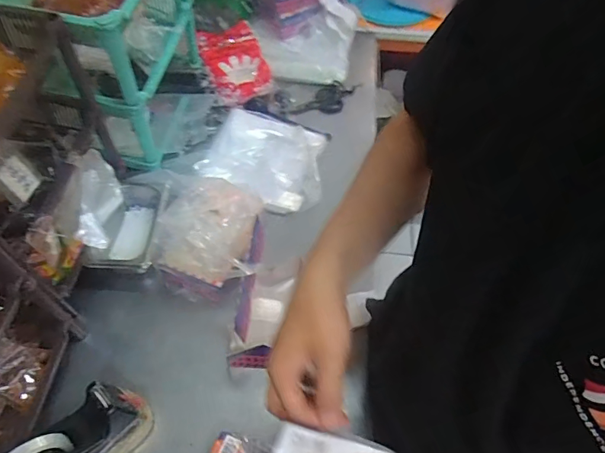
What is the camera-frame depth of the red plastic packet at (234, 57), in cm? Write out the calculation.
Edges: (208, 32), (241, 105)
Physical span across the line of sight ≈ 17.7 cm
Span in pixels = √((241 - 208)² + (105 - 32)²) = 80 px
Focal length ≈ 430 px
Distance from the camera = focal length × physical span / span in pixels = 430 × 17.7 / 80 = 95.1 cm
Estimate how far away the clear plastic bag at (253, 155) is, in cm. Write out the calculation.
Edges: (210, 144), (321, 189)
Physical span across the line of sight ≈ 23.2 cm
Span in pixels = √((321 - 210)² + (189 - 144)²) = 120 px
Distance from the camera = focal length × physical span / span in pixels = 430 × 23.2 / 120 = 83.1 cm
